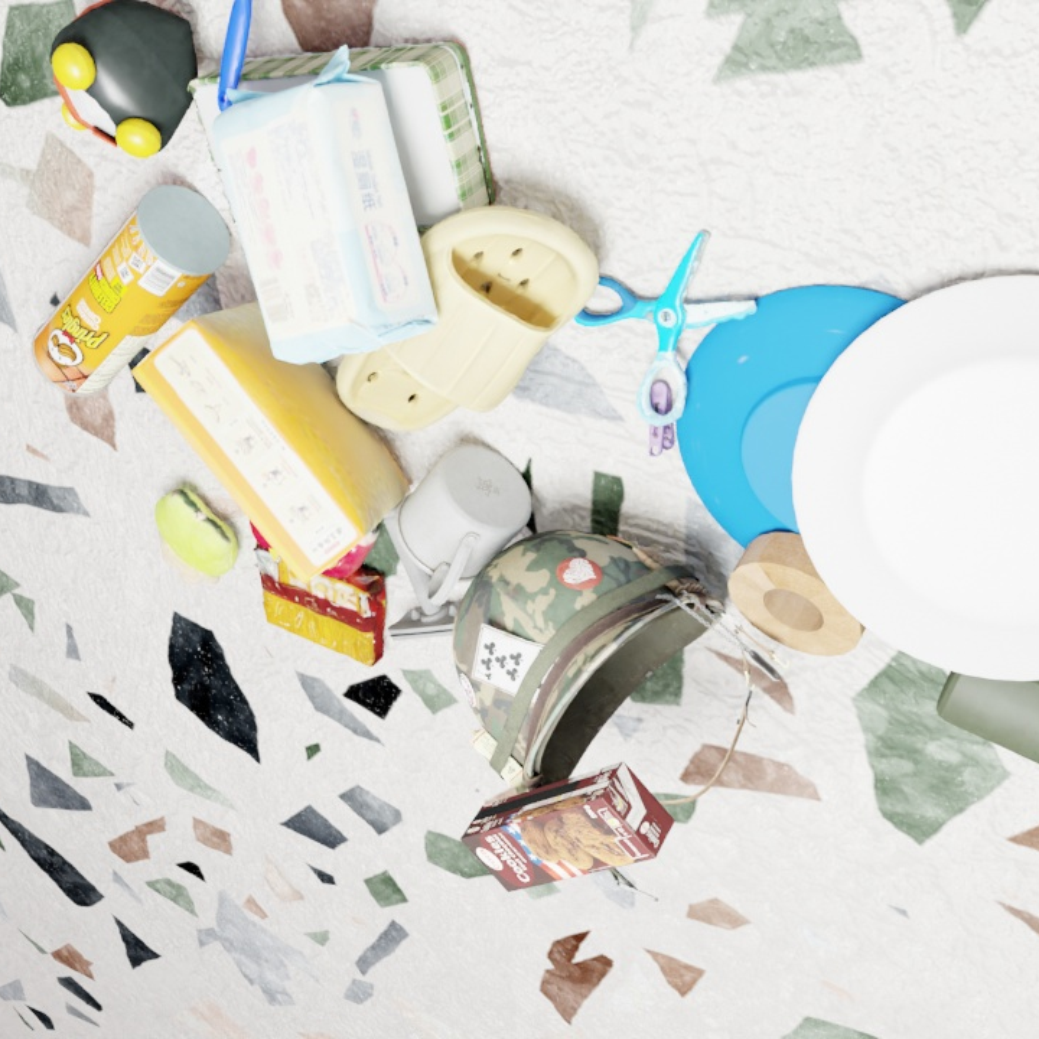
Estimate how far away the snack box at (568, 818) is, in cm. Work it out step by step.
Opposite edges: (477, 859), (662, 805)
True size parallel to the image plane ≈ 12.3 cm
Apparent size = √((662 − 477)² + (859 − 805)²) = 193 px
Focal length ≈ 1320 px
Depth = focal length × true size ÷ apparent size = 1320 × 12.3 ÷ 193 = 84.1 cm
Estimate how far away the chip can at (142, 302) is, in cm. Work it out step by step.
Opposite edges: (208, 201), (44, 373)
True size parallel to the image plane ≈ 19.0 cm
Apparent size = √((208 − 44)² + (373 − 201)²) = 238 px
Depth = focal length × true size ÷ apparent size = 1320 × 19.0 ÷ 238 = 105.4 cm
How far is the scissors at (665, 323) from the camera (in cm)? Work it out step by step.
Opposite edges: (599, 279), (685, 402)
True size parallel to the image plane ≈ 9.6 cm
Apparent size = √((685 − 599)² + (402 − 279)²) = 150 px
Depth = focal length × true size ÷ apparent size = 1320 × 9.6 ÷ 150 = 84.5 cm
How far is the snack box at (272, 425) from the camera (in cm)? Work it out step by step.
Opposite edges: (188, 321), (363, 539)
True size parallel to the image plane ≈ 20.8 cm
Apparent size = √((363 − 188)² + (539 − 321)²) = 280 px
Depth = focal length × true size ÷ apparent size = 1320 × 20.8 ÷ 280 = 98.1 cm
